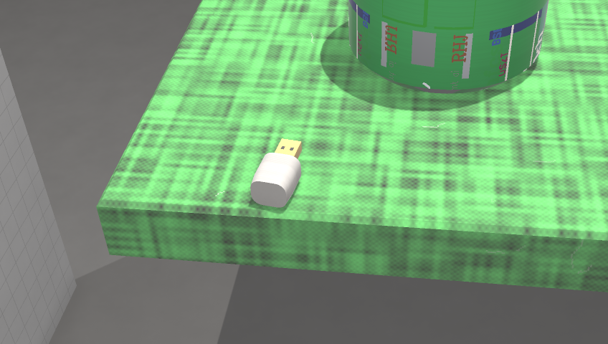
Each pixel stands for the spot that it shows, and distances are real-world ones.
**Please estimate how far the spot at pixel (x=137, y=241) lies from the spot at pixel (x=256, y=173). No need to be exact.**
I'd say 2 inches.

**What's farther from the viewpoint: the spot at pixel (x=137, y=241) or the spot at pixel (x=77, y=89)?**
The farther one is the spot at pixel (x=77, y=89).

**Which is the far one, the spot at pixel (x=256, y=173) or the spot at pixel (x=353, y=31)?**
It would be the spot at pixel (x=353, y=31).

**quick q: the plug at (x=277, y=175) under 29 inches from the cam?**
yes

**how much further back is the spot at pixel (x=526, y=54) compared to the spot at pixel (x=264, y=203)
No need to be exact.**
Approximately 2 inches.

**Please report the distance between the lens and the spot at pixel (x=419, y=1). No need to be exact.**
Estimated at 13 inches.

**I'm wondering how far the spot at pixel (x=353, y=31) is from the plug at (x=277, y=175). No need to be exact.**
About 4 inches apart.

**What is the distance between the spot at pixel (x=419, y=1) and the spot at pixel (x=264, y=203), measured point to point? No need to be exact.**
roughly 4 inches

